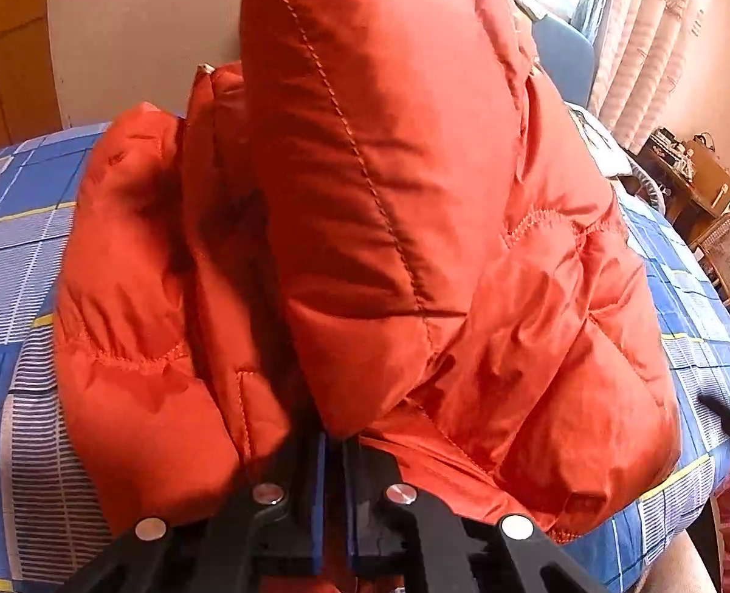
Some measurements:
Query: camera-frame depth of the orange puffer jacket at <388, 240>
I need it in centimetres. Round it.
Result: The camera is 8 centimetres from the orange puffer jacket at <388, 240>.
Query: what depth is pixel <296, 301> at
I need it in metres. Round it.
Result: About 0.09 metres from the camera.
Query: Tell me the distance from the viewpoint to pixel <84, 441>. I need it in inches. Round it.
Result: 4 inches, roughly.
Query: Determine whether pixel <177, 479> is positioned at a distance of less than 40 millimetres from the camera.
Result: No.
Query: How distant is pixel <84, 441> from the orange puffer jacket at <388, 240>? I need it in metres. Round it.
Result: About 0.11 metres apart.
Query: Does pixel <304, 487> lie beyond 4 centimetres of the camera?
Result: Yes.
